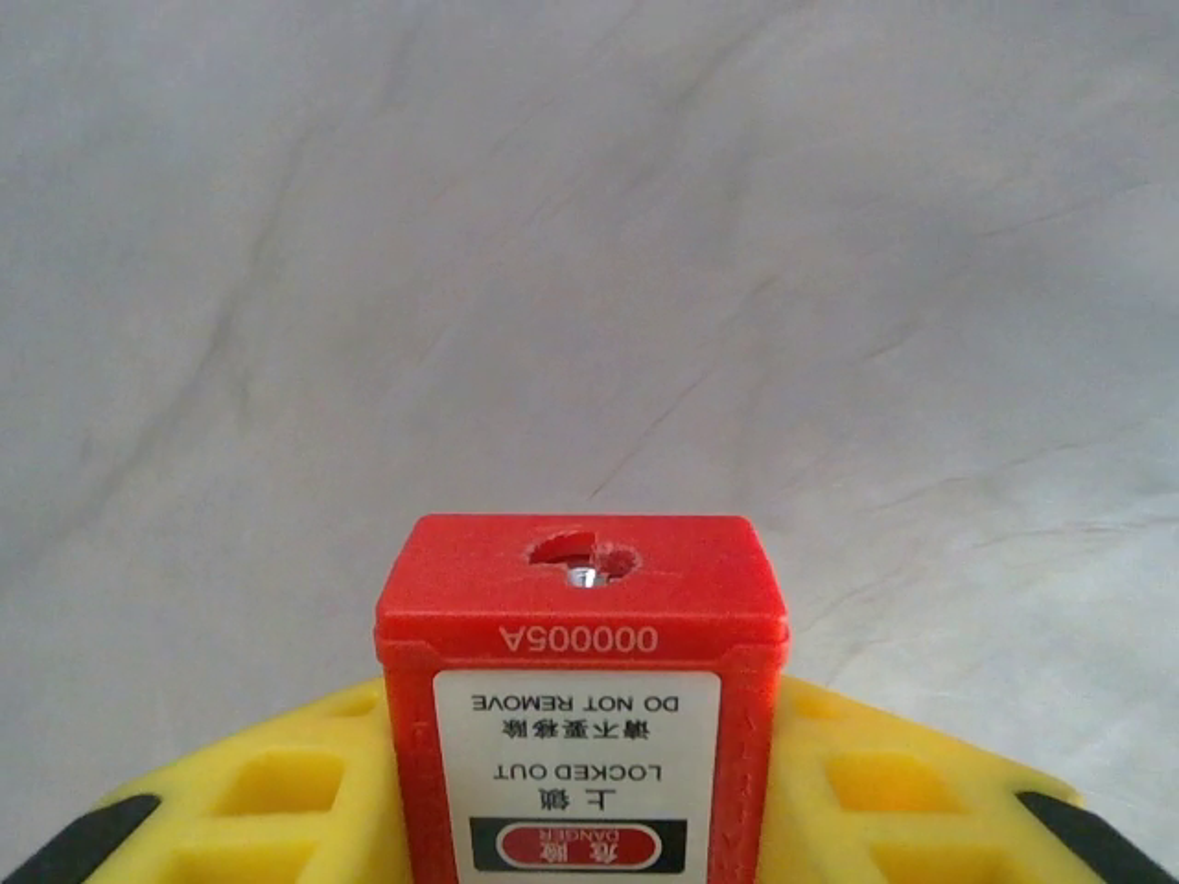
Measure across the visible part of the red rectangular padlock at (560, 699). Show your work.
True size ≈ 3.6 cm
Endpoints: (389, 699), (772, 699)
Size in pixels = 772 - 389 = 383 px
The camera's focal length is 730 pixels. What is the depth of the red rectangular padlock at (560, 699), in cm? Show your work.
Distance = focal length × true size / size in pixels = 730 × 3.6 / 383 = 6.9 cm
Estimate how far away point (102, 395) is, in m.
0.264
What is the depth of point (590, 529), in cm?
7.9
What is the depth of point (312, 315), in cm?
26.8
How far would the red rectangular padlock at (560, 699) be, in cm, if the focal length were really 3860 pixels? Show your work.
Distance = focal length × true size / size in pixels = 3860 × 3.6 / 383 = 36.3 cm
